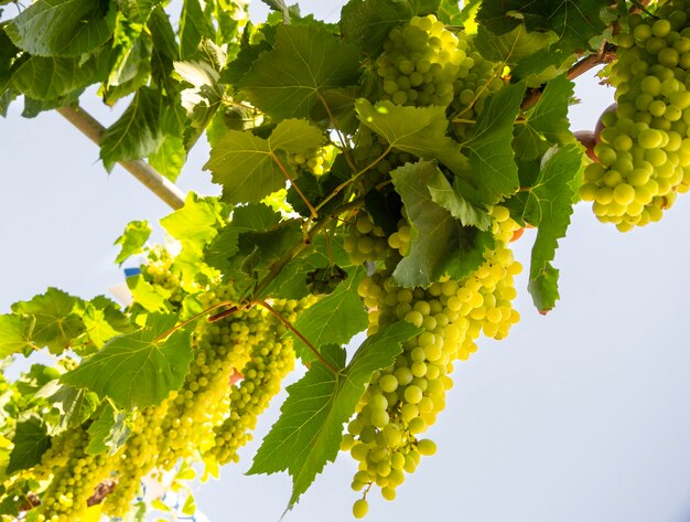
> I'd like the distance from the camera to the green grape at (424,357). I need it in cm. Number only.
79.1
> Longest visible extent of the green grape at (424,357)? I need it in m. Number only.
0.256
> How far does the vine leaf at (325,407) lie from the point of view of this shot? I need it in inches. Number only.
32.7
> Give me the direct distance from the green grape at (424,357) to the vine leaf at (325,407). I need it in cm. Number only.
10.1
